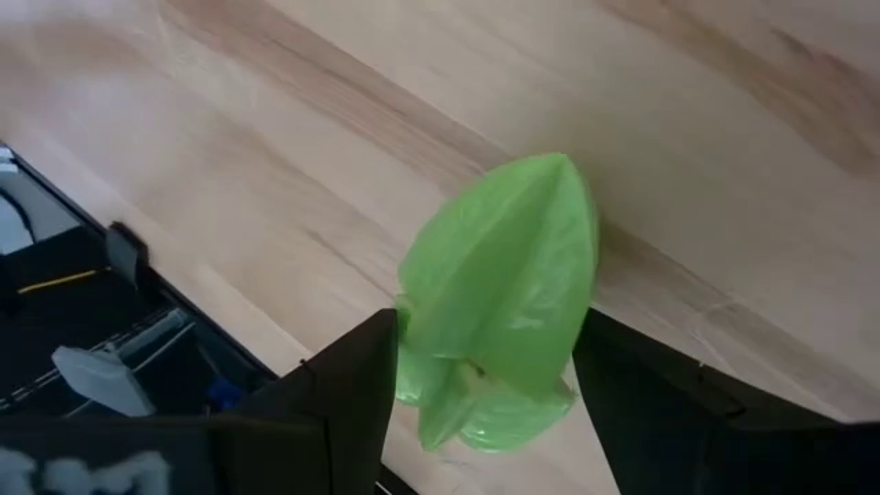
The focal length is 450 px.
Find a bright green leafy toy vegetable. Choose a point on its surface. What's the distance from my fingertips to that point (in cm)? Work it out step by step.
Where the fingertips would meet: pixel (483, 325), depth ≈ 10.9 cm
Bright green leafy toy vegetable: pixel (497, 272), depth ≈ 9.0 cm
Forward = object depth − fingertip depth = 9.0 − 10.9 = -1.9 cm
Right of the fingertips ≈ 0.1 cm
Down from the fingertips ≈ -1.4 cm
Total distance = √(forward² + right² + down²) = √((-1.9)² + 0.1² + (-1.4)²) = 2.4 cm
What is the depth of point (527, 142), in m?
0.110
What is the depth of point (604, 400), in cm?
8.8
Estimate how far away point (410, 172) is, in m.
0.132
